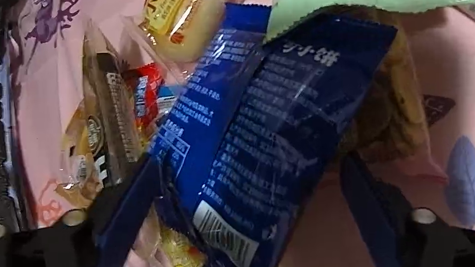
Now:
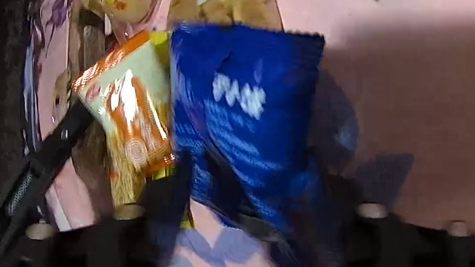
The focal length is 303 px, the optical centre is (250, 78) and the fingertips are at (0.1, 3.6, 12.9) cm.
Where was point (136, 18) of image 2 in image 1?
[188, 57]
